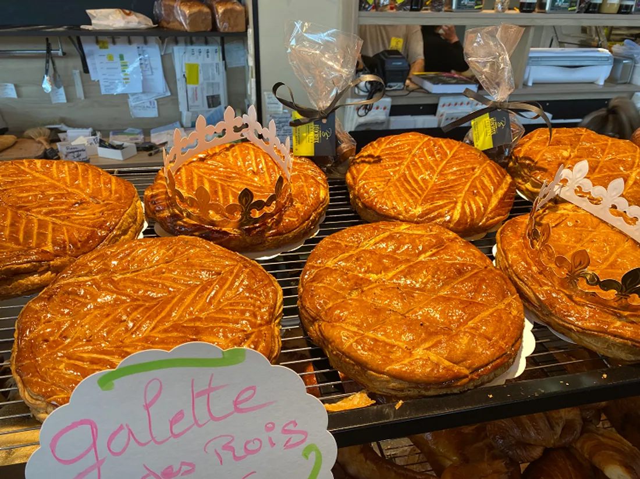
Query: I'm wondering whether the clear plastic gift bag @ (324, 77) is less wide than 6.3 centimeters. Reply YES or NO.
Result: NO
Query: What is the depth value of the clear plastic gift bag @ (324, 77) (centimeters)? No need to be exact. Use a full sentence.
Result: The clear plastic gift bag @ (324, 77) is at a depth of 95 centimeters.
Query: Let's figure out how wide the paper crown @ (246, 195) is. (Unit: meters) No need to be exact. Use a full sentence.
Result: The paper crown @ (246, 195) measures 0.17 meters across.
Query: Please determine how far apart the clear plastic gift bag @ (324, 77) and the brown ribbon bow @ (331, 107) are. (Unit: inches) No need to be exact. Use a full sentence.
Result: The Euclidean distance from the clear plastic gift bag @ (324, 77) to the brown ribbon bow @ (331, 107) measures 2 inches.
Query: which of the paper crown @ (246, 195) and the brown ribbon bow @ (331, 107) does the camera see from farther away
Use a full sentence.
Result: Comparing the brown ribbon bow @ (331, 107) and the paper crown @ (246, 195), the more distant object is the brown ribbon bow.
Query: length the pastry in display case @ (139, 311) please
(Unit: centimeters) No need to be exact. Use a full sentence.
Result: The length of the pastry in display case @ (139, 311) is about 30 centimeters.
